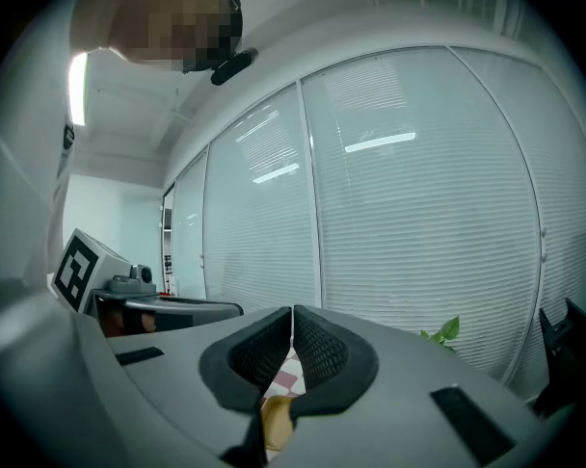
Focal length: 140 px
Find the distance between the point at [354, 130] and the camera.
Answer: Maybe 57.9 cm.
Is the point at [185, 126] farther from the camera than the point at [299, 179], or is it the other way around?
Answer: The point at [185, 126] is further.
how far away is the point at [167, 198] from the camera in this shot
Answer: Roughly 218.4 cm from the viewpoint.
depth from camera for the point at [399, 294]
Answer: The camera is 47.2 cm from the point at [399, 294].
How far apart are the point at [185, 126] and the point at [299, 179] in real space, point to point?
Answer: Best guess: 275.5 cm.
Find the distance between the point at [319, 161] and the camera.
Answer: Approximately 67.0 cm.
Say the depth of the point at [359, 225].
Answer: It's about 57.4 cm away.
